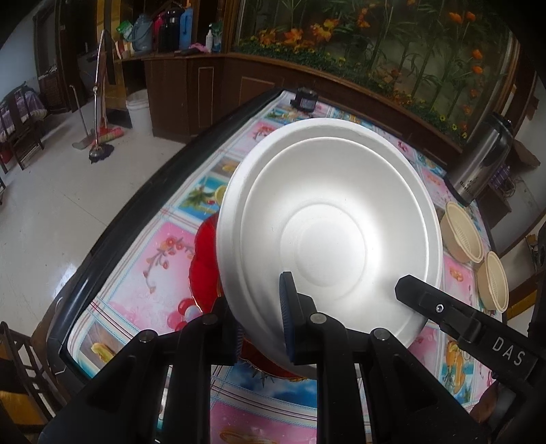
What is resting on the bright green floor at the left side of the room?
The floor is not bright green but a pale greyish colour, and chairs and a long-handled dustpan are among the things standing on it.
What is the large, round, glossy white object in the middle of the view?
It is a white bowl.
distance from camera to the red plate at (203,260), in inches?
7.0 inches.
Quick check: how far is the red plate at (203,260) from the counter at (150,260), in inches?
3.2 inches.
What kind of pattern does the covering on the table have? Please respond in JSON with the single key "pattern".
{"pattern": "multicoloured printed pictures"}
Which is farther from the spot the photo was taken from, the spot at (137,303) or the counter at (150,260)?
The counter at (150,260).
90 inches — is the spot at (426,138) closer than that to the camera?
Yes.
